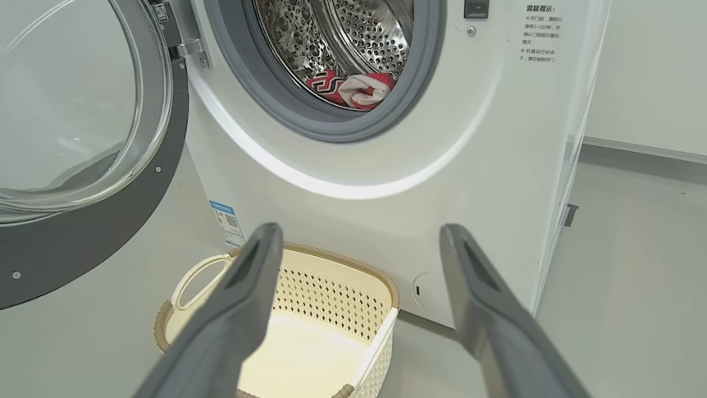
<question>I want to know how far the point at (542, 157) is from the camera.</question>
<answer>The depth is 39.1 cm.</answer>
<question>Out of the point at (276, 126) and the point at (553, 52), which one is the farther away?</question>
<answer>The point at (276, 126), by depth.</answer>
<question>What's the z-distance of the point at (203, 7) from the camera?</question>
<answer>The point at (203, 7) sits about 53.4 cm away.</answer>
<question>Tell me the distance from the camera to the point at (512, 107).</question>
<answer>Close to 38.3 cm.</answer>
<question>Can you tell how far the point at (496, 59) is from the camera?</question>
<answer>Somewhere near 37.9 cm.</answer>
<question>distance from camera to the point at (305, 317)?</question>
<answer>The point at (305, 317) sits about 64.1 cm away.</answer>
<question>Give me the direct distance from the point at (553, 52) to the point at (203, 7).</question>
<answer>I get 42.7 cm.</answer>
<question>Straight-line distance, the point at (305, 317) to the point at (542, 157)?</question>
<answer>Straight line: 42.9 cm.</answer>
